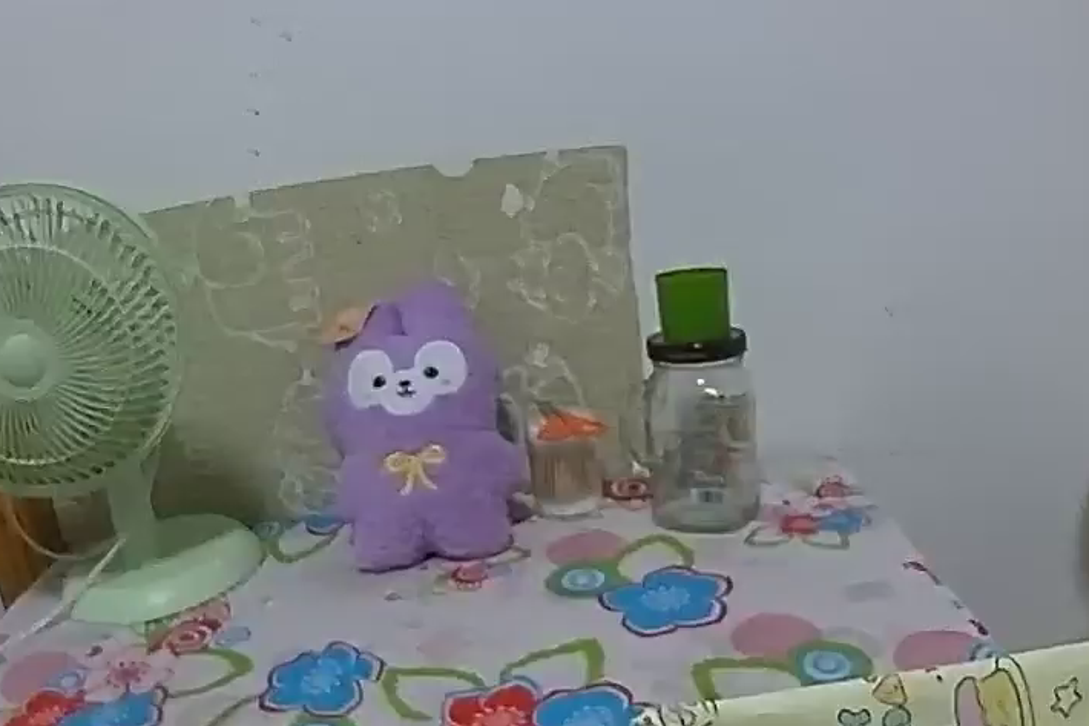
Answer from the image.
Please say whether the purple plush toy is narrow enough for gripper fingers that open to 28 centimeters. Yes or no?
yes

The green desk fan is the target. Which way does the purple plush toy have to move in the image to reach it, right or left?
left

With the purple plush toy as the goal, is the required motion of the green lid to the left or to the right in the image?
left

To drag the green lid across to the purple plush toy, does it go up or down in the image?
down

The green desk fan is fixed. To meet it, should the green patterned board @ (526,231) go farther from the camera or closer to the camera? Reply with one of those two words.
closer

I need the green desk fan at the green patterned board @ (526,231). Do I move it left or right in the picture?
right

